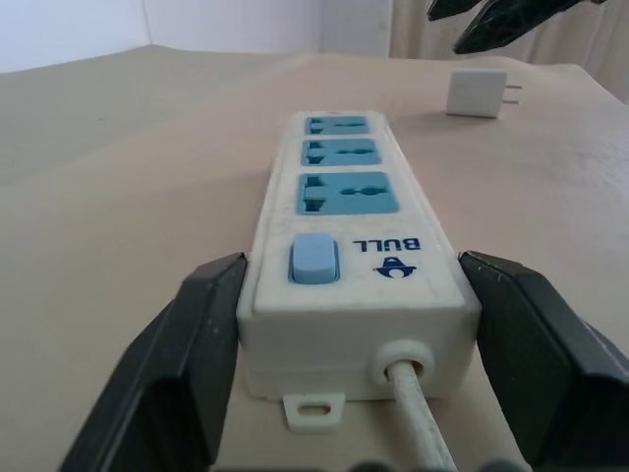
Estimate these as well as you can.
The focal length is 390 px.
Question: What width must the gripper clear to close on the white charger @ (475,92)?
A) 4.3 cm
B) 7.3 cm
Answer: A)

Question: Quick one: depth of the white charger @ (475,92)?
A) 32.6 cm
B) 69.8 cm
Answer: A)

